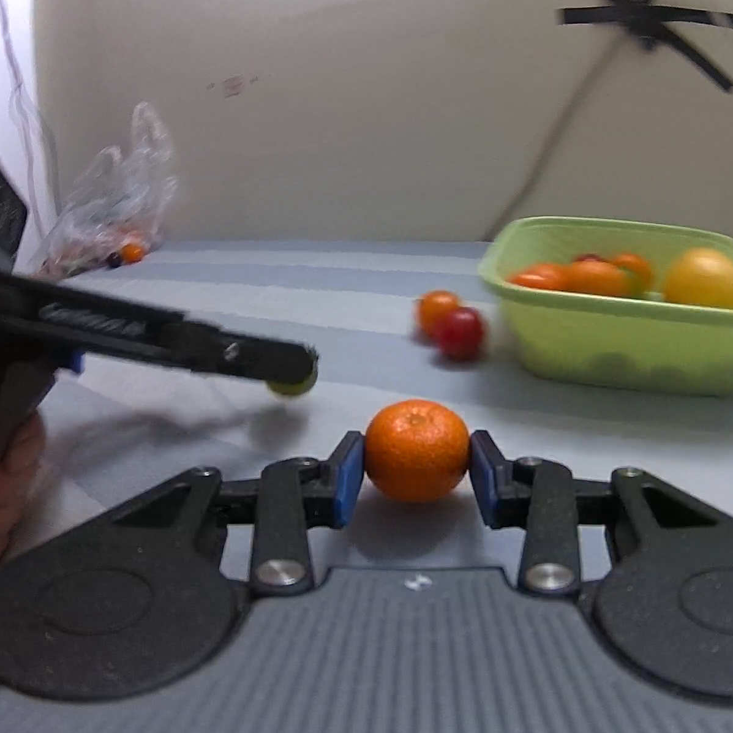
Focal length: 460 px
- shallower of the small orange fruit seen at x=417, y=444 and the orange tomato seen at x=586, y=276: small orange fruit
- the red tomato seen at x=461, y=331 grasp width (cm): 2.5
- true distance the light green basket seen at x=648, y=345 to the red tomato seen at x=461, y=331 (cm): 9.3
